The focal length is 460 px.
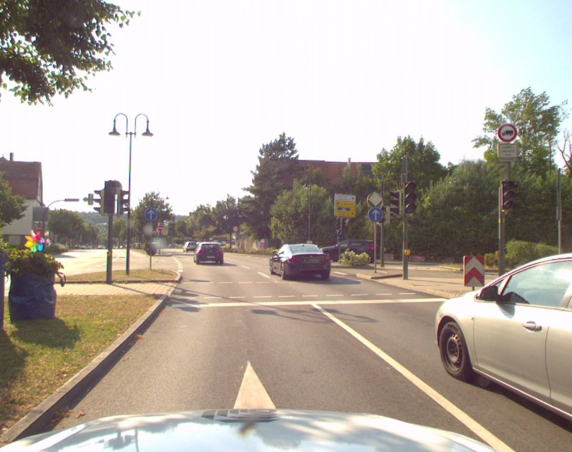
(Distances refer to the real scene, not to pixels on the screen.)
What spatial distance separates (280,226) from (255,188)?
9.87m

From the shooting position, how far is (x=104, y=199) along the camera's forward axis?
15.4 metres

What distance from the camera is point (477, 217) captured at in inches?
1312

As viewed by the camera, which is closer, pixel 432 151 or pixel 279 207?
pixel 279 207

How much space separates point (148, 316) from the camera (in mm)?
8347

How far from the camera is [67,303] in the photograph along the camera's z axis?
9.88 metres

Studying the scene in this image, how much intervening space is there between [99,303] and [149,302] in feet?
3.64

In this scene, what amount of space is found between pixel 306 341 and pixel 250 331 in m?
1.10

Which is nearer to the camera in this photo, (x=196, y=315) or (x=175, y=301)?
(x=196, y=315)

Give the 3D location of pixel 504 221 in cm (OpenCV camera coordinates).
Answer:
(1427, -28, 3233)

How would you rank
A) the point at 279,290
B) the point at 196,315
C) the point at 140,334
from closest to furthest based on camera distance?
the point at 140,334, the point at 196,315, the point at 279,290

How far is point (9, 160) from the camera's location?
5870cm

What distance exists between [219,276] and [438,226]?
815 inches

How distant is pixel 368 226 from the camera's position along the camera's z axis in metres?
39.1

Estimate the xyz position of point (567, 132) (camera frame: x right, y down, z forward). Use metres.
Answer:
(32.71, -10.86, 58.61)

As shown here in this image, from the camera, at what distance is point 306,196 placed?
4330cm

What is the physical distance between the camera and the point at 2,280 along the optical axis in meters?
6.52

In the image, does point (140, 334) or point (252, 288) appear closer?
point (140, 334)

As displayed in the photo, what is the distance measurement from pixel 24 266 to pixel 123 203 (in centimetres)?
845

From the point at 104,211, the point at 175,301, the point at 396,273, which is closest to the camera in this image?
the point at 175,301

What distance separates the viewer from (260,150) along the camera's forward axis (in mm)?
66205

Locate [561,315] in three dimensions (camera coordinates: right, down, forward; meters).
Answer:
(2.06, 0.67, 3.73)

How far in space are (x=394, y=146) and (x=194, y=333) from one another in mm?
51574
